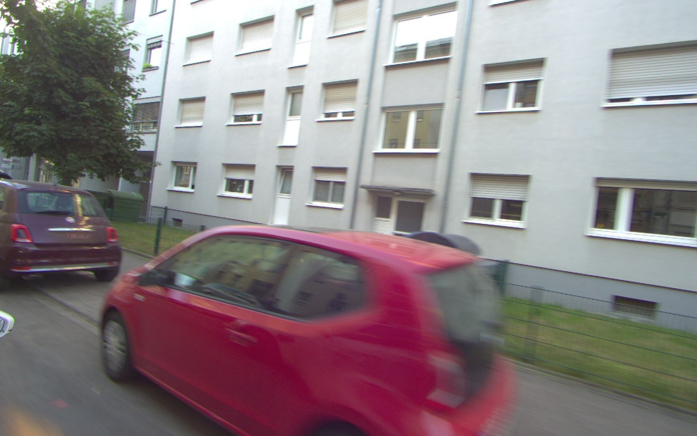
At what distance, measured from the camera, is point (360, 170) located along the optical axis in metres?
11.3

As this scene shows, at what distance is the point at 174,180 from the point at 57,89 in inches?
238

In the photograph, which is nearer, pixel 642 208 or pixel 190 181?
pixel 642 208

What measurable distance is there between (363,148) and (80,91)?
388 inches

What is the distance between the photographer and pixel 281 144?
527 inches

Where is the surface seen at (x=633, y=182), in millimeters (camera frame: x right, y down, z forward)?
(6292, -965, 7962)

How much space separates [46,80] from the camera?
10471mm

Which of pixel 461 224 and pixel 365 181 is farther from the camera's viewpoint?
pixel 365 181

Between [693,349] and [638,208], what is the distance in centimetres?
672

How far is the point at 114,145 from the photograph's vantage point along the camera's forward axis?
11.6 m

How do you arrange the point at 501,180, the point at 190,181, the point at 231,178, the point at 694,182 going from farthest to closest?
the point at 190,181 → the point at 231,178 → the point at 501,180 → the point at 694,182

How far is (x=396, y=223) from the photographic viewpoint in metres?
10.9

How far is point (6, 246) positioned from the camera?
15.6ft

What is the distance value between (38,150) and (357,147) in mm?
9985

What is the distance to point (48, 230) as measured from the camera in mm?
5071

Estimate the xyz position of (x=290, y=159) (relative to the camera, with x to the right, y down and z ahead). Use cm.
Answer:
(-214, -236, 1289)

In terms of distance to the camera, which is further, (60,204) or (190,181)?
(190,181)

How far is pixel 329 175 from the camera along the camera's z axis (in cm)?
1221

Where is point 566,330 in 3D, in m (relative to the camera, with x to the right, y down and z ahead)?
(3.66, 1.67, 6.07)

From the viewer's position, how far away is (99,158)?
1139 cm

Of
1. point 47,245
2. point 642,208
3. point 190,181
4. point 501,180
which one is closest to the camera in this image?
point 47,245

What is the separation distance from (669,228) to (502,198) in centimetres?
435

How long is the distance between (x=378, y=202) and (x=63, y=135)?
9.91 m
